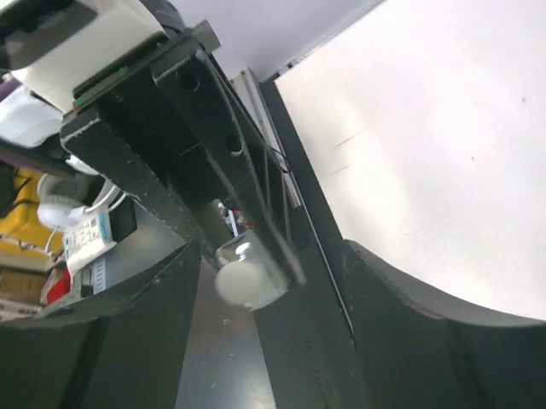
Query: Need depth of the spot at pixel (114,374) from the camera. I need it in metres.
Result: 0.068 metres
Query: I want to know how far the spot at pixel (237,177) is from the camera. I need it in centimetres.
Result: 15.6 centimetres
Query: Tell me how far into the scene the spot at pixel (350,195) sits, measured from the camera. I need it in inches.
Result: 18.6 inches
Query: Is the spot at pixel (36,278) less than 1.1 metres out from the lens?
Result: no
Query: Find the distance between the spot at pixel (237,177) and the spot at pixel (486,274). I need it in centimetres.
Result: 33.3 centimetres
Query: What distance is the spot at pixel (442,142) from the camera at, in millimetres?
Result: 431 millimetres
